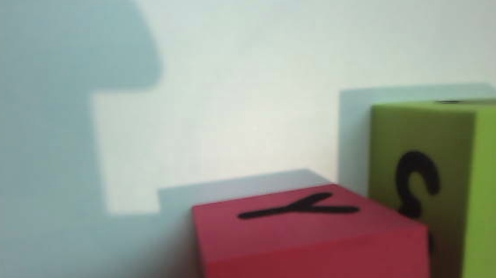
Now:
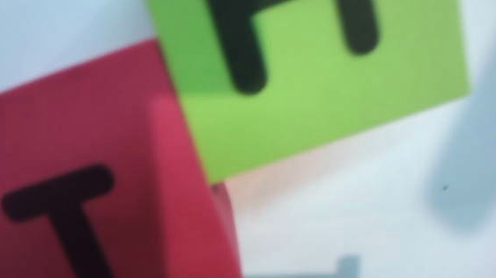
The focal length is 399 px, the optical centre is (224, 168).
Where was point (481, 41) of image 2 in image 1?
out of view
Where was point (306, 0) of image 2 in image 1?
out of view
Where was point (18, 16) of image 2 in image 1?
[255, 139]
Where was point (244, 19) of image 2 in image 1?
out of view
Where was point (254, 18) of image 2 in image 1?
out of view
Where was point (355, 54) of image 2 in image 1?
out of view
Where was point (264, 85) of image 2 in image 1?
out of view
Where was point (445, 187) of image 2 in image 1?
out of view
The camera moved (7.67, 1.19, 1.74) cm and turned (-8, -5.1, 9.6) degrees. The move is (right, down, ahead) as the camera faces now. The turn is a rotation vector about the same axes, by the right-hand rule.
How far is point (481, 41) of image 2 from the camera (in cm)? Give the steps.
Match in image 1: out of view, so can't triangulate
Estimated depth ≈ 12.2 cm
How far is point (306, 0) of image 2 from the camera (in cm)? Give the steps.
Match in image 1: out of view, so can't triangulate
Estimated depth ≈ 6.9 cm
